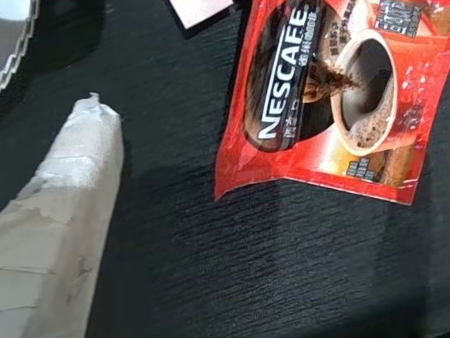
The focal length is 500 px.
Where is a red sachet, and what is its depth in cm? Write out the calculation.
Position in the image: (353, 36)
Endpoints: (238, 65), (431, 123)
Size in the image = sqrt((431 - 238)^2 + (123 - 65)^2) = 202 px
Real size ≈ 5.8 cm
Depth = focal length * real size / size in the image = 500 * 5.8 / 202 = 14.4 cm
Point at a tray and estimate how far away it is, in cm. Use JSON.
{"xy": [298, 297], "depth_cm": 15.4}
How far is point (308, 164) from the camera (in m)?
0.145
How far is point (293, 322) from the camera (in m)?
0.156
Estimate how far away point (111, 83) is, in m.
0.136
